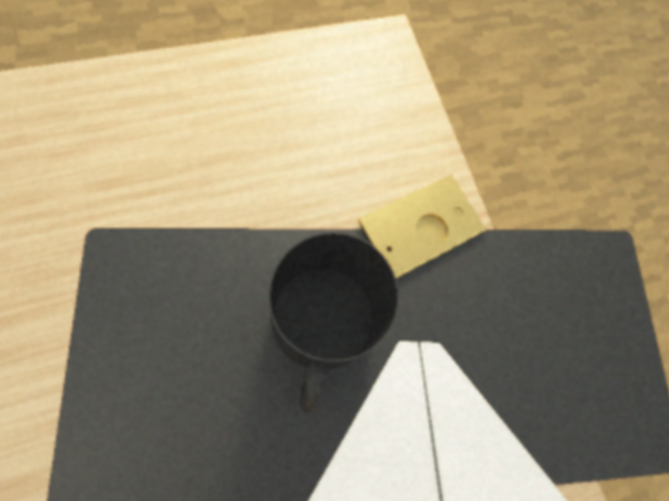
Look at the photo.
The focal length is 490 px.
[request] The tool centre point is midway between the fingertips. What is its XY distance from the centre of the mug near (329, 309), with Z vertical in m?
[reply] 0.049
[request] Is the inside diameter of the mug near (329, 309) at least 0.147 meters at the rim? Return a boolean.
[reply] false
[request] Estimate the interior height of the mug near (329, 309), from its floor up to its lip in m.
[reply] 0.092
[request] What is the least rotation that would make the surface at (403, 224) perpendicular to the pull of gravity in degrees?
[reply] 0
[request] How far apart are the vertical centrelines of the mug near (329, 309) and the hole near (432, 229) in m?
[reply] 0.117
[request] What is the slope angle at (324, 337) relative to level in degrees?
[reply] 0
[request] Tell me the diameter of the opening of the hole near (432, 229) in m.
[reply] 0.029
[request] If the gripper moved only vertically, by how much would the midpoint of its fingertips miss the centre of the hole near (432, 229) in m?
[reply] 0.149
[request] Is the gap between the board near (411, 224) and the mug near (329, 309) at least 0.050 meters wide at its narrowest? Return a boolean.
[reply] false
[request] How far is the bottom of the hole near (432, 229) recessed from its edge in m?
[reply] 0.007
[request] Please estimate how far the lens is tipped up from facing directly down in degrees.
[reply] 17
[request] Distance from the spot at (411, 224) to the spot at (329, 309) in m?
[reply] 0.099
